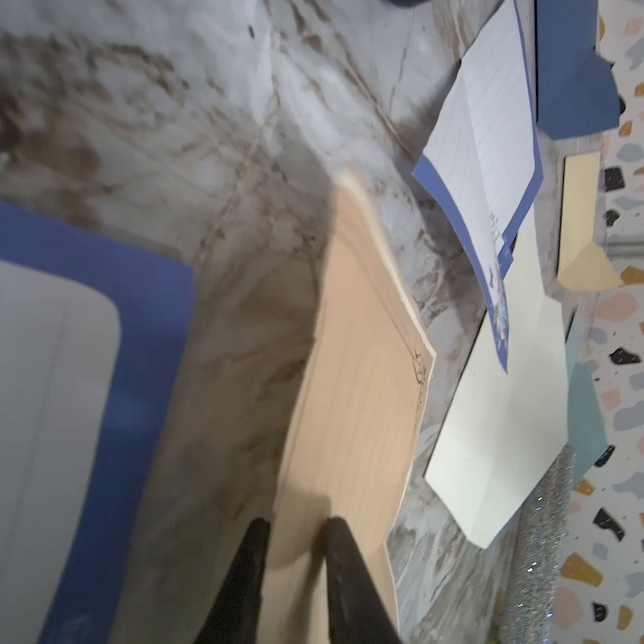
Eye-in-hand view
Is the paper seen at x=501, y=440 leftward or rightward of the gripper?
right

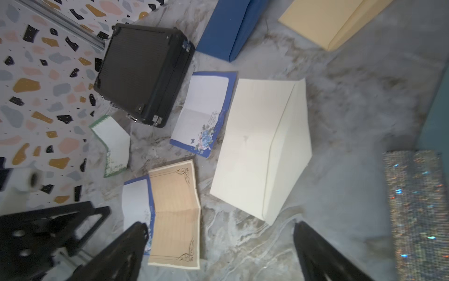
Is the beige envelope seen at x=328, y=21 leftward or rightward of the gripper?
right

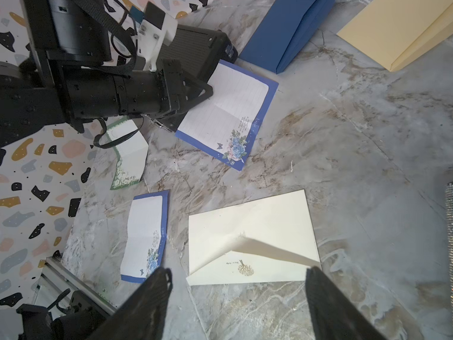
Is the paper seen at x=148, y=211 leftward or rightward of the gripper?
left

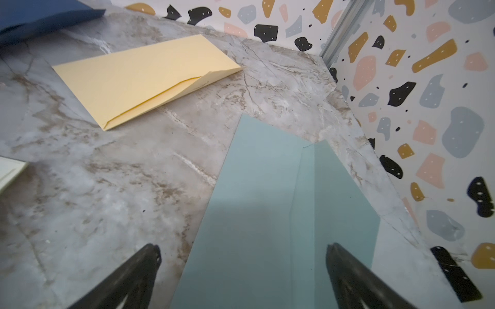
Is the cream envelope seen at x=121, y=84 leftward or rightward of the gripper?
left

